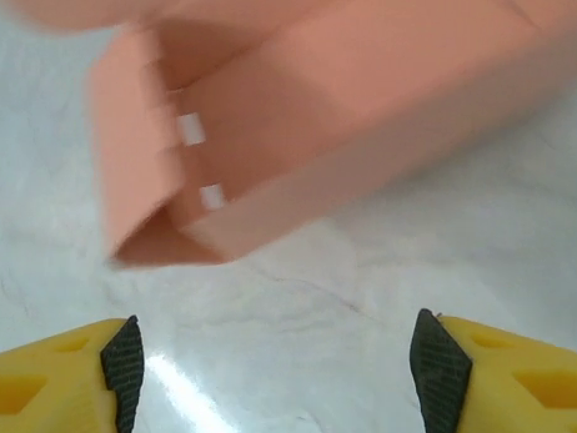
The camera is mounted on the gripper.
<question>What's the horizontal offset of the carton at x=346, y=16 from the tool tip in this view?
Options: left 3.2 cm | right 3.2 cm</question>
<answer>right 3.2 cm</answer>
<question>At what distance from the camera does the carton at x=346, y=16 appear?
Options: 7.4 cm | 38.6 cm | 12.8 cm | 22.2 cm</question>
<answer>22.2 cm</answer>
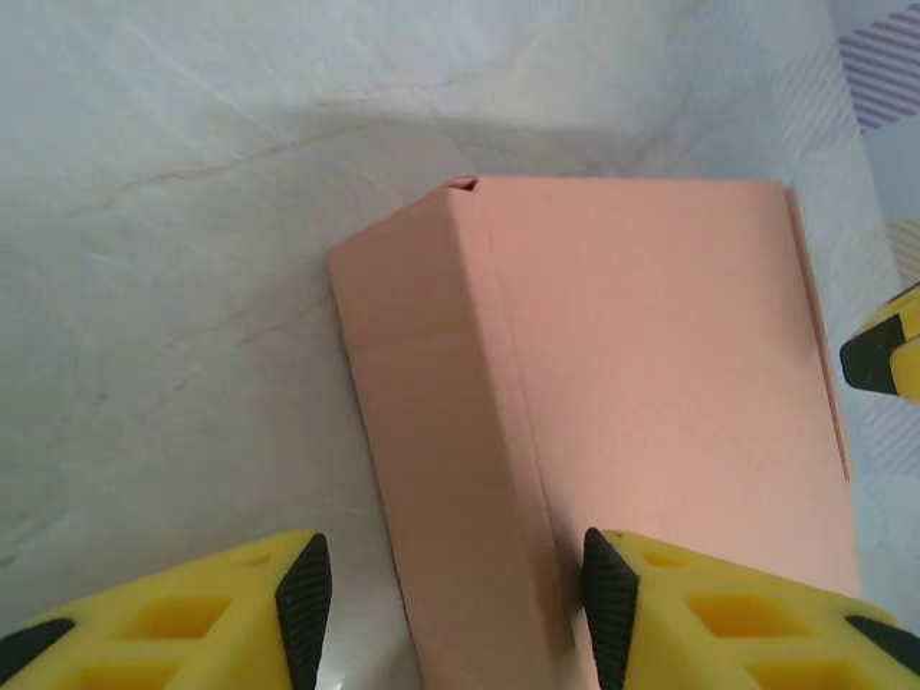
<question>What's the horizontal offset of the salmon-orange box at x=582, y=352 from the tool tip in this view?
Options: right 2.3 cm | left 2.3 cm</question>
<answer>right 2.3 cm</answer>
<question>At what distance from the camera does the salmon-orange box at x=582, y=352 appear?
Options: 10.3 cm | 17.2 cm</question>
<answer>10.3 cm</answer>
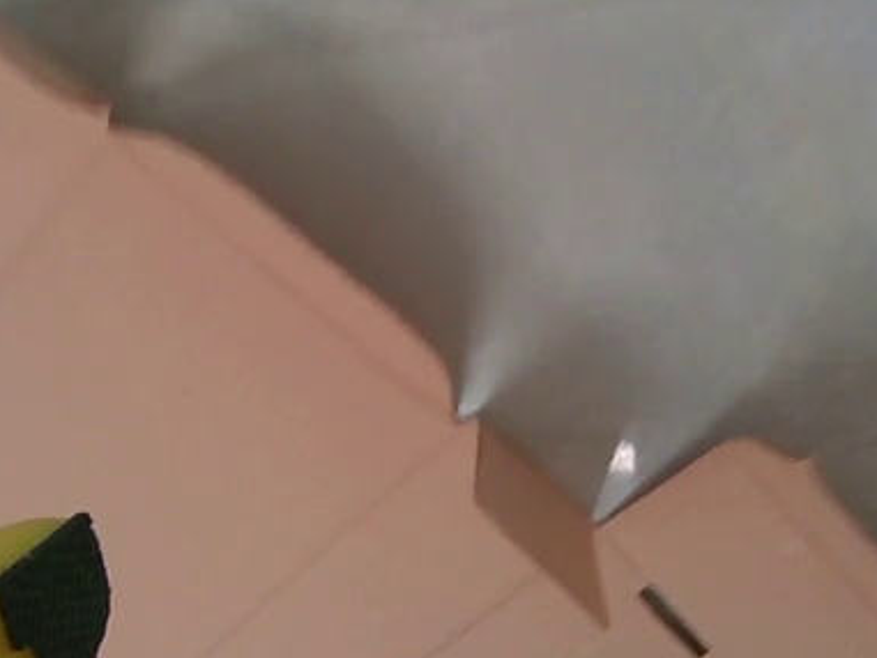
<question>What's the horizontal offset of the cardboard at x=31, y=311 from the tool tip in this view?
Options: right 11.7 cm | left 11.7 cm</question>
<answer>left 11.7 cm</answer>
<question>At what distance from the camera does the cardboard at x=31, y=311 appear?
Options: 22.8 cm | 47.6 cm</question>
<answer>22.8 cm</answer>
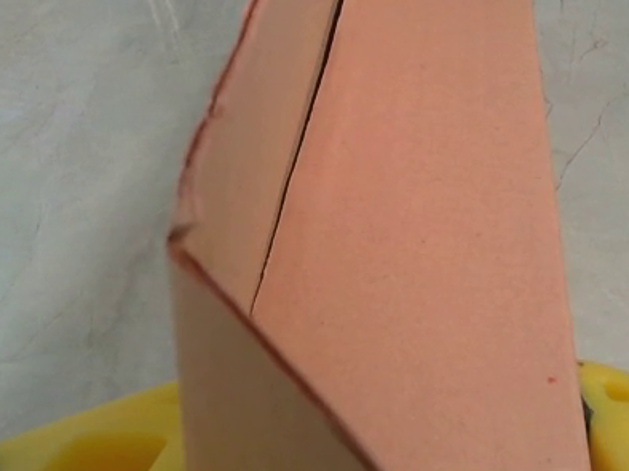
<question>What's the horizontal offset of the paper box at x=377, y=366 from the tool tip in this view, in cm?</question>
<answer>left 0.3 cm</answer>
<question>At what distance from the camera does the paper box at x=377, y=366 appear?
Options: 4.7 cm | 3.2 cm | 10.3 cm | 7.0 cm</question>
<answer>7.0 cm</answer>
